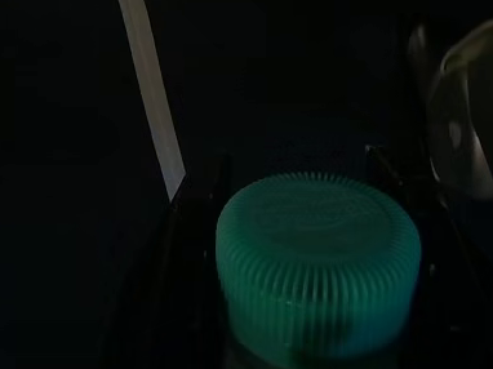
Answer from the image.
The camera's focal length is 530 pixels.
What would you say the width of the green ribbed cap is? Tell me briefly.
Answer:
Roughly 2.7 cm.
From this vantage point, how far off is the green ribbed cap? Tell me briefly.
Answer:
It's roughly 6.7 cm from the lens.
